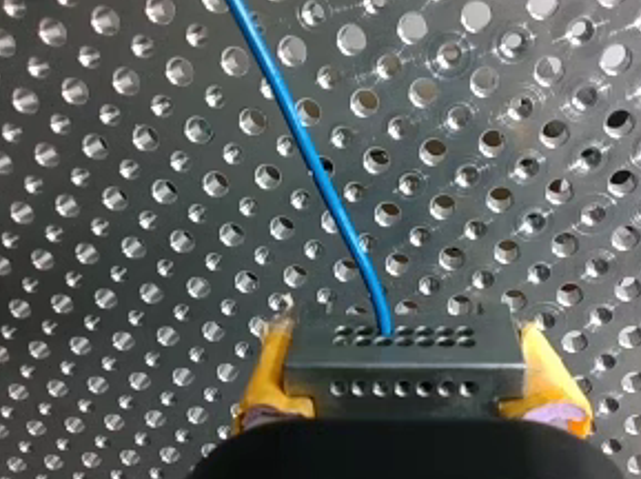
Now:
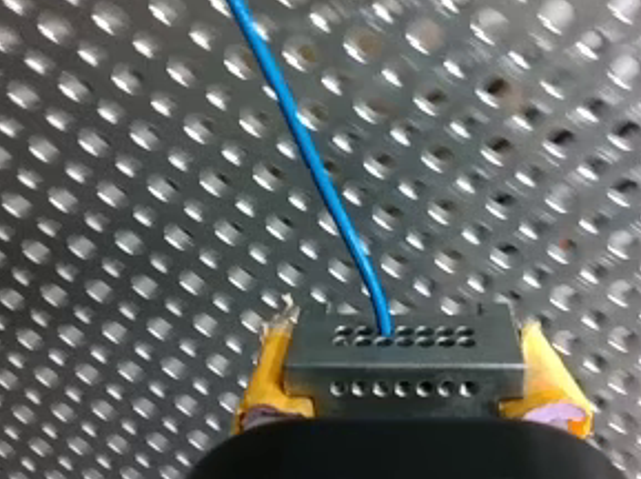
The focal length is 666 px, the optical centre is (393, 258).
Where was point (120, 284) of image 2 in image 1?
[127, 292]
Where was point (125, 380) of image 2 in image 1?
[134, 390]
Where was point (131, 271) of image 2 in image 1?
[138, 278]
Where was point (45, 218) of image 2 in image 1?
[53, 227]
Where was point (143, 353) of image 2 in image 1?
[150, 362]
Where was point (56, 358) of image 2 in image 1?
[67, 369]
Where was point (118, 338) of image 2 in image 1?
[124, 345]
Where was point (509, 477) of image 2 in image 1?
on the gripper
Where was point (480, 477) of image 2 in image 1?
on the gripper
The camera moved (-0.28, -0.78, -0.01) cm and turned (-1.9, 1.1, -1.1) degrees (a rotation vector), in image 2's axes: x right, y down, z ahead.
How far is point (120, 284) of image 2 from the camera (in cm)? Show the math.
In image 1: (127, 292)
Lens distortion: small
With the camera's turn undone = (127, 292) rotated by (1.9, -1.1, 1.1) degrees = (112, 265)
Parallax in y = 265 - 284 = -19 px
Pixels from centre = 265 - 258 = 7 px
Depth = (focal length * move down - pixels from centre * move ahead) / parallax = (666 * (-0.78) - 7 * (-0.01)) / (-19) = (-519.48 - (-0.07)) / (-19) = -519.41 / (-19) = 27.3 cm
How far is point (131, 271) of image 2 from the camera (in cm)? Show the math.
In image 1: (138, 278)
Lens distortion: small
With the camera's turn undone = (138, 278) rotated by (1.9, -1.1, 1.1) degrees = (123, 251)
Parallax in y = 251 - 271 = -20 px
Pixels from centre = 251 - 258 = -7 px
Depth = (focal length * move down - pixels from centre * move ahead) / parallax = (666 * (-0.78) - (-7) * (-0.01)) / (-20) = (-519.48 - 0.07) / (-20) = -519.55 / (-20) = 26.0 cm
